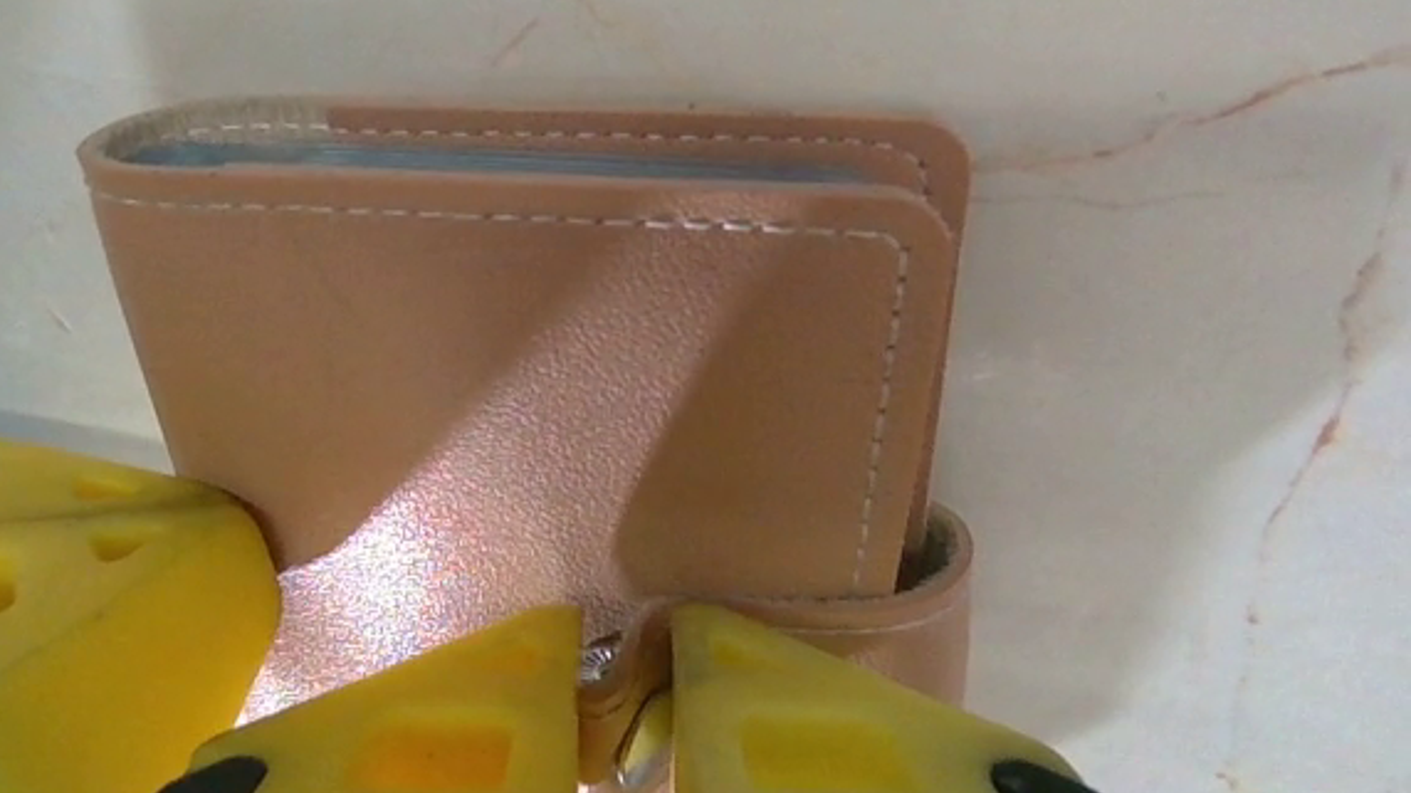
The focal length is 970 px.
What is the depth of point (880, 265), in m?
0.073
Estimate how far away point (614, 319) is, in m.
0.078
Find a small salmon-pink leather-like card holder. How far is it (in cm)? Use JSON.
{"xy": [507, 359], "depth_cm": 8.1}
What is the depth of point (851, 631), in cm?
8.9
